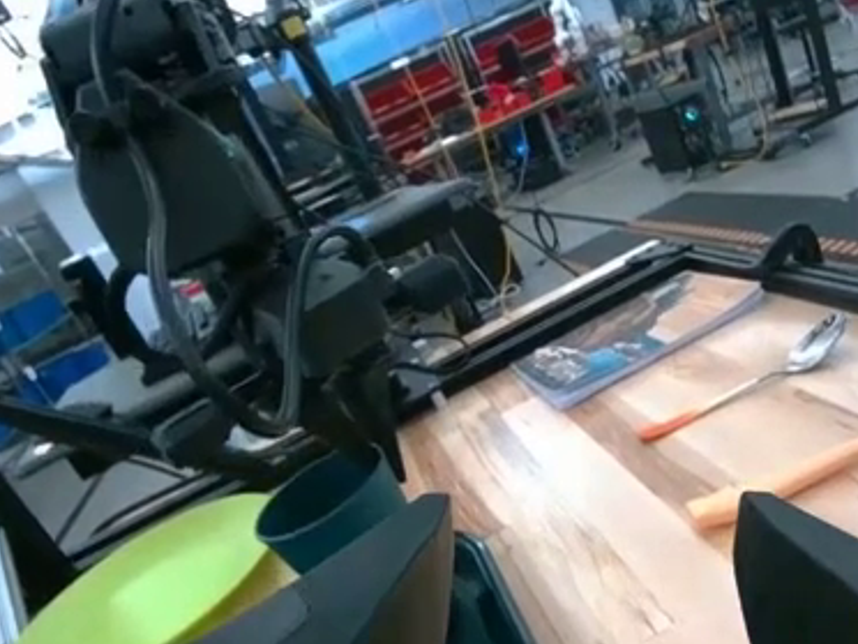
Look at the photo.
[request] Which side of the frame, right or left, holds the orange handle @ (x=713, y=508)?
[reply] Right.
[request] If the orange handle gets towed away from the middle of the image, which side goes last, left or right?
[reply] Left.
